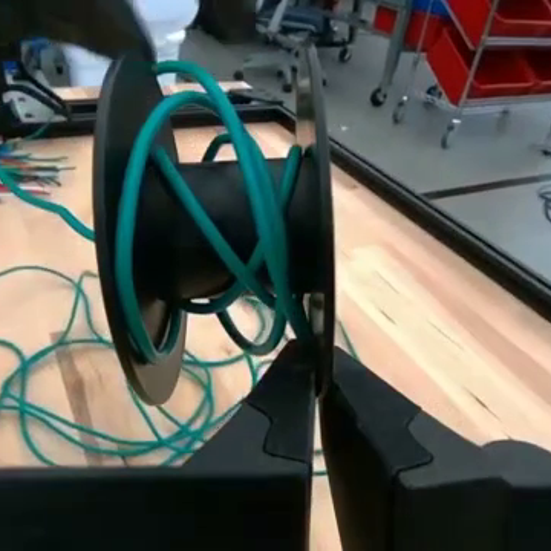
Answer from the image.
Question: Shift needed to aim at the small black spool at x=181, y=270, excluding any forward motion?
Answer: 0.031 meters left, 0.017 meters up

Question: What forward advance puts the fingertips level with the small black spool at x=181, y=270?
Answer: 0.014 meters

